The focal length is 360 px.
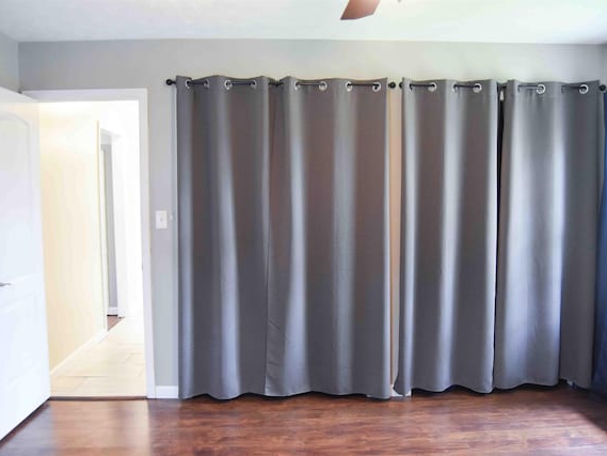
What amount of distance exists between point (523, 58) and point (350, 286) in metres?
2.00

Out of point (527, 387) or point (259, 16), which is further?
point (527, 387)

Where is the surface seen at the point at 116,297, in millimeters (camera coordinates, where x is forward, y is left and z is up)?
(4463, 2314, -860)

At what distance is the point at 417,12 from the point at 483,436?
252 cm

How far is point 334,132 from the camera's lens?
2.39 m

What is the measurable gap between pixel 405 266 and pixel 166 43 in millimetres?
2195

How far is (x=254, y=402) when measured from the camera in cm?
249

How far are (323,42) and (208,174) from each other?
1193 mm

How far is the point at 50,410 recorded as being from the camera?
2.41m

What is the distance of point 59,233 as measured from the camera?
3.00 metres

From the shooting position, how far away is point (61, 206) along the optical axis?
3021mm

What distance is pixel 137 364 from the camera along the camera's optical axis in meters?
3.09

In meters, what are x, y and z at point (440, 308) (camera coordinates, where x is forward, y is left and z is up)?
(2.47, -0.92, -0.54)

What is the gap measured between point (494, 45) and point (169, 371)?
3210 mm

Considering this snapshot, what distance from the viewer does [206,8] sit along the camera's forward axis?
2047 millimetres

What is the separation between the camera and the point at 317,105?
240cm

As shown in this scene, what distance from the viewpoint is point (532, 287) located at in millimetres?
2551

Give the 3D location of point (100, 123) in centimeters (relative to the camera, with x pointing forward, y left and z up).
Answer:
(377, 213, 109)

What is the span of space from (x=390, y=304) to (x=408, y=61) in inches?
66.1
